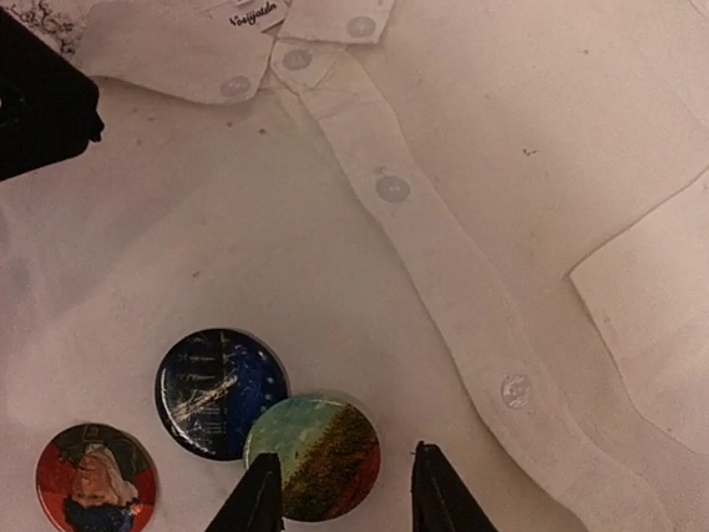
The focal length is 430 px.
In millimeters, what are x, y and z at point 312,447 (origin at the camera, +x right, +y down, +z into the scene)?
(-13, 57, 127)

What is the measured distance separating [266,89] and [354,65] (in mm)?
38

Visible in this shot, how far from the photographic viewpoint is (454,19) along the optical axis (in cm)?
17.4

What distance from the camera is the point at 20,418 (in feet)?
0.398

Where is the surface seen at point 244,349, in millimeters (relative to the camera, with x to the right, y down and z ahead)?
(-35, 27, 134)

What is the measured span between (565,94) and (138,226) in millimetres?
187

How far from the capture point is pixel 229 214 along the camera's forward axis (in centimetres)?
14.9

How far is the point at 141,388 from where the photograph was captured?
0.428ft

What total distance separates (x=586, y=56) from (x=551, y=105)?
0.134ft

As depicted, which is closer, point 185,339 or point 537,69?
point 185,339

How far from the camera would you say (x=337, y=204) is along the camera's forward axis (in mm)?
152

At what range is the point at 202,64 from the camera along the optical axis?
0.160m

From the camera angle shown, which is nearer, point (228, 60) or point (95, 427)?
point (95, 427)

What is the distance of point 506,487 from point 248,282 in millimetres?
116

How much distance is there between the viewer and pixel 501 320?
14.4 cm

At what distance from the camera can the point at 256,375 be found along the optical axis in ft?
0.434

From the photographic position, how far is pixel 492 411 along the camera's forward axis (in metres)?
0.138

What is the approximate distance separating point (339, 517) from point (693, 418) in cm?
15.8

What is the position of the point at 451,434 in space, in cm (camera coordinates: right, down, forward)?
(3.3, 5.7, 13.6)

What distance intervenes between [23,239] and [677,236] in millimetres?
286

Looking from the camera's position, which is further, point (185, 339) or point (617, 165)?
point (617, 165)
